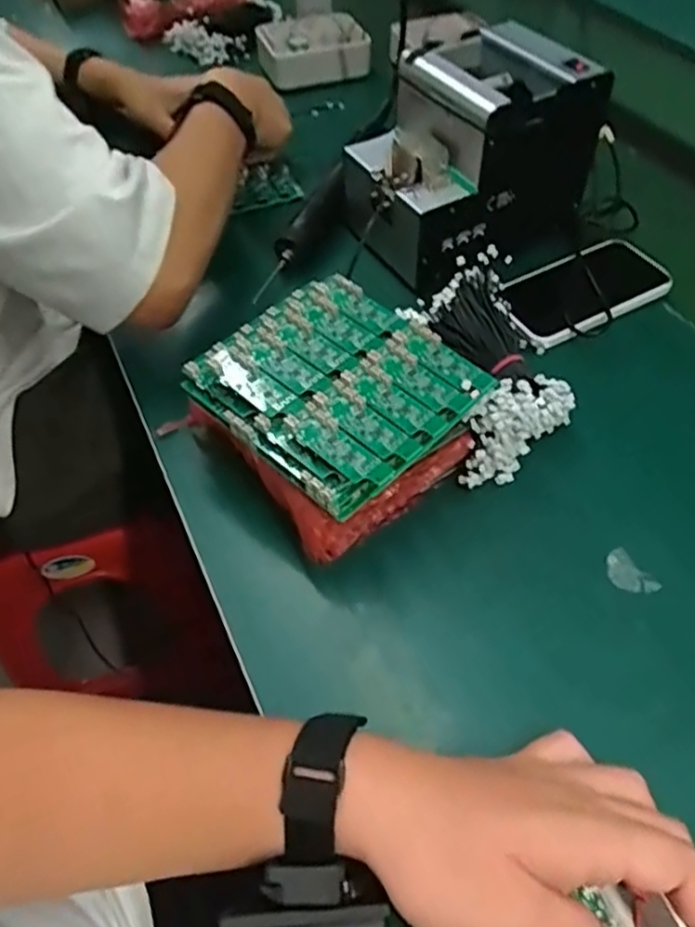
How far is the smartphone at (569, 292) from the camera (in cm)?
57.2
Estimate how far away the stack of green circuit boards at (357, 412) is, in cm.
43.0
